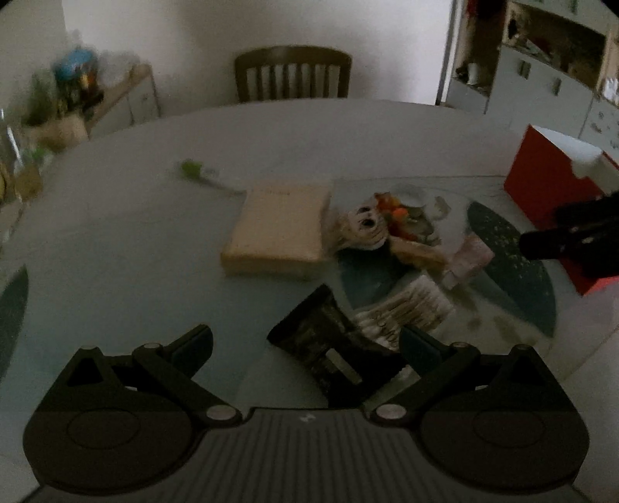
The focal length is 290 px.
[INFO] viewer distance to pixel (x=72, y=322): 20.1 centimetres
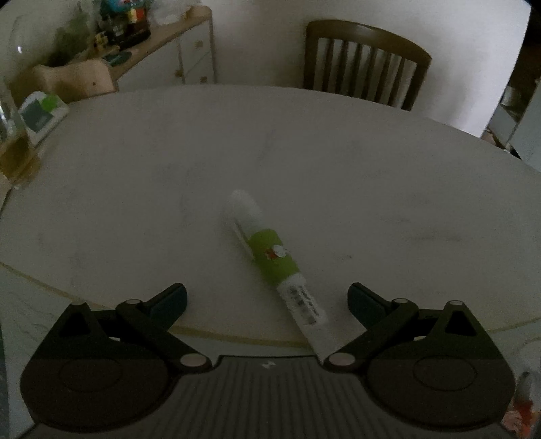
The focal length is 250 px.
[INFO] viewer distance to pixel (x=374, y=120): 27.8 centimetres
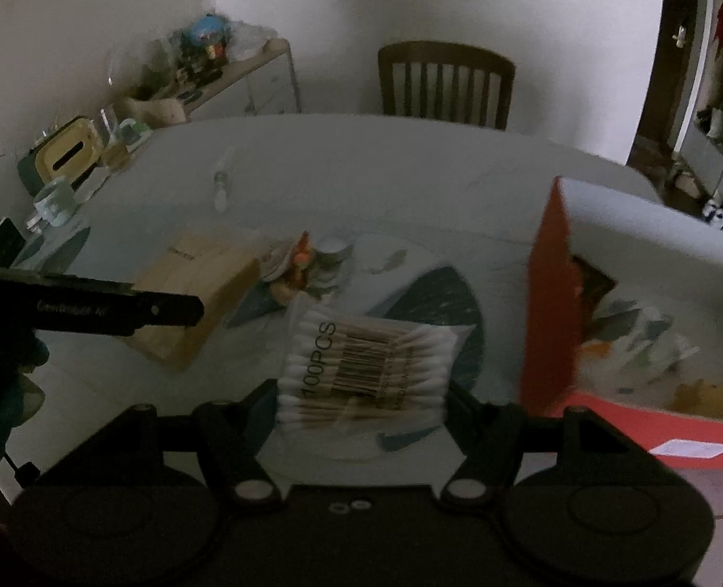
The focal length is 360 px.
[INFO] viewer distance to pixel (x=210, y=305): 21.7 centimetres
